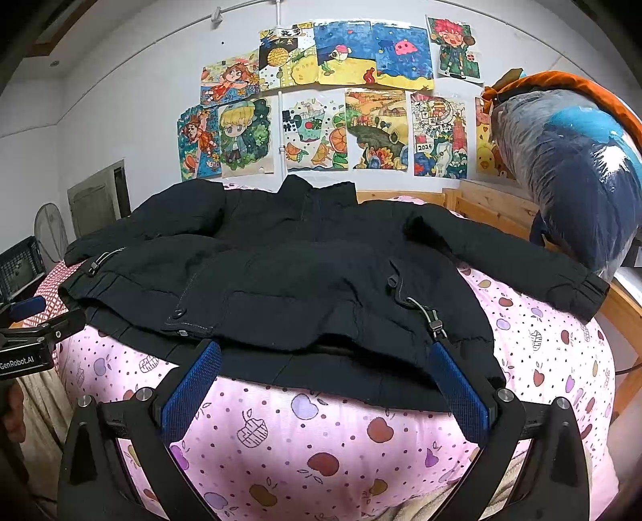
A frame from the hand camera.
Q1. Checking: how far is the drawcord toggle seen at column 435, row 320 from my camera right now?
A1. Around 18.1 centimeters

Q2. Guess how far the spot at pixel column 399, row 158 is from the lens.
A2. Around 93.9 centimeters

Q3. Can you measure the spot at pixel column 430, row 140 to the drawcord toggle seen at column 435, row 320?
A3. Around 99.3 centimeters

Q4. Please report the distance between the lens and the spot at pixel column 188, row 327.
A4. Around 16.9 centimeters

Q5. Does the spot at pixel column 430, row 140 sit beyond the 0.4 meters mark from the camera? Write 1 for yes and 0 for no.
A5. 1

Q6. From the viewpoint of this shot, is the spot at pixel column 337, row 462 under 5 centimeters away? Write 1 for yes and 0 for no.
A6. 0

